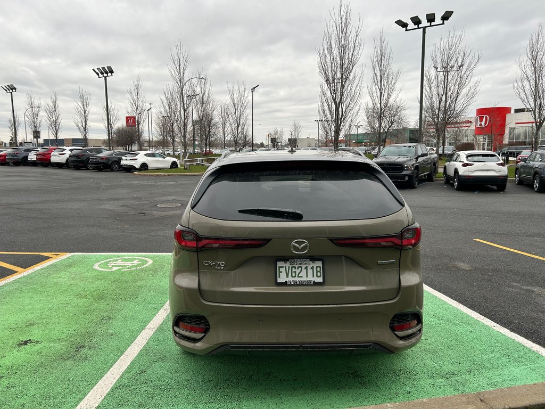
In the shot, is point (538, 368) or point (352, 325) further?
point (538, 368)

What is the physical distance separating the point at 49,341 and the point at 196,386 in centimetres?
165

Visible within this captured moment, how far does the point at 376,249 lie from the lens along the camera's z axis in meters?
2.56

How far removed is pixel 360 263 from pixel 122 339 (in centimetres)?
243

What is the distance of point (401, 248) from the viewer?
8.57 feet

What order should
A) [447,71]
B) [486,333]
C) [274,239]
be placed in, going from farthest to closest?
[447,71] > [486,333] > [274,239]

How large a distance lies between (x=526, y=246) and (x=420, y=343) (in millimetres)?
4782

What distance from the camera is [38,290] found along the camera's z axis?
16.2 ft

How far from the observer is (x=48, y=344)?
11.5ft

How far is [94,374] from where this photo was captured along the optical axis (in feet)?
10.0

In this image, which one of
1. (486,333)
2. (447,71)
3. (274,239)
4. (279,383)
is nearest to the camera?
(274,239)

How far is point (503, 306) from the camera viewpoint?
4332mm

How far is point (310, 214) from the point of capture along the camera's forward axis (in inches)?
102

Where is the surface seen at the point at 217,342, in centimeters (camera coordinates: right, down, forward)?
(-37, 93, 259)

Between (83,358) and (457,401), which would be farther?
(83,358)

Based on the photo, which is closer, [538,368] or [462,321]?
[538,368]

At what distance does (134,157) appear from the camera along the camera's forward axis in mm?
29984

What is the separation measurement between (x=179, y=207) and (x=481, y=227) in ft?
27.1

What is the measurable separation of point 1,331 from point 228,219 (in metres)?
2.92

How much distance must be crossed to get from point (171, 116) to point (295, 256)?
42.0m

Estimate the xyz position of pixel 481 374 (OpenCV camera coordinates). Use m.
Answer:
(1.65, 1.34, 3.03)

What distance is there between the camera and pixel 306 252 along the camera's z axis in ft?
8.20

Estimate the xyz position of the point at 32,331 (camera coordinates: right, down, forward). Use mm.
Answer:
(-2371, 1252, 3781)
